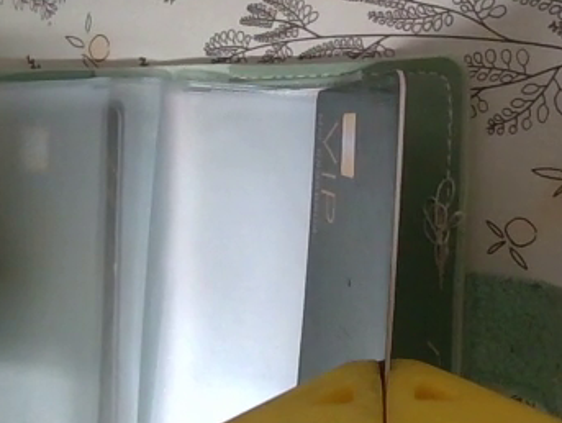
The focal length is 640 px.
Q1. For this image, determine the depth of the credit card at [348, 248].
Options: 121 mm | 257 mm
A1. 121 mm

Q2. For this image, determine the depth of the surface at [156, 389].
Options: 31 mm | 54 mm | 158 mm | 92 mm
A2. 158 mm

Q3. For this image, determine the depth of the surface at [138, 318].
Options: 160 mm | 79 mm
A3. 160 mm

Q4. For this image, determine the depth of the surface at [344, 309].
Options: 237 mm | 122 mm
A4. 122 mm

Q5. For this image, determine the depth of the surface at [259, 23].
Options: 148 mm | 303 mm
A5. 148 mm

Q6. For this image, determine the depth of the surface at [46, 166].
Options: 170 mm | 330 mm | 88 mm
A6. 170 mm

